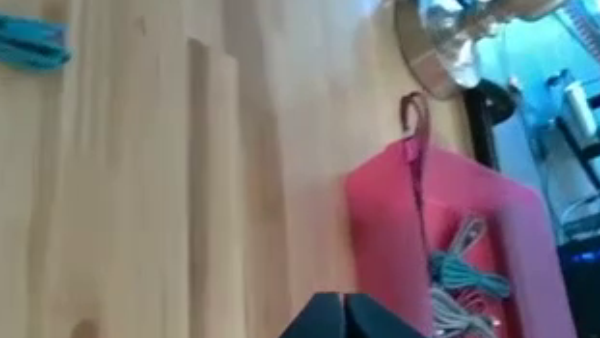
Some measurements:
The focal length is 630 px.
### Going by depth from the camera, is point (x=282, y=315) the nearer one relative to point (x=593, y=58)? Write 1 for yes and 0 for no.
1

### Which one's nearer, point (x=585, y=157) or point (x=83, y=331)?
Point (x=83, y=331).

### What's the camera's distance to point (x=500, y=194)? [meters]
Approx. 0.631 meters.

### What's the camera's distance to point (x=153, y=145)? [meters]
Approx. 0.388 meters.

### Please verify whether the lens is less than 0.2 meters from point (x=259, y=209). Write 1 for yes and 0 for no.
0

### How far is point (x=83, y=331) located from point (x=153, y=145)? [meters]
Approx. 0.124 meters.

